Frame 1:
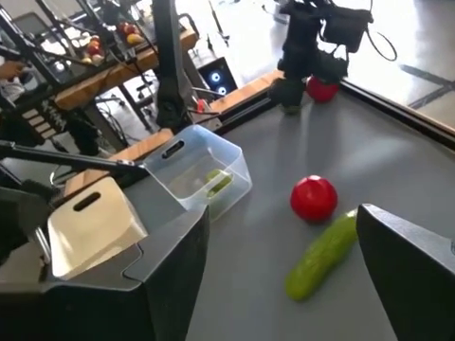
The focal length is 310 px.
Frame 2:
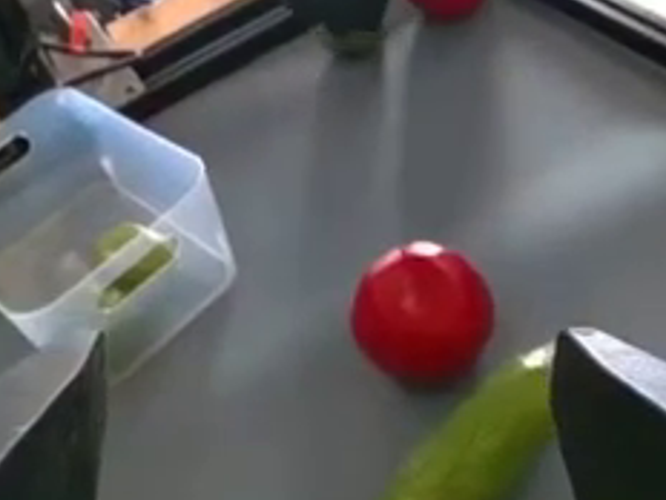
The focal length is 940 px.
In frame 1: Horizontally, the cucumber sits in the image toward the right.
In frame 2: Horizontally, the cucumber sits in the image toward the right.
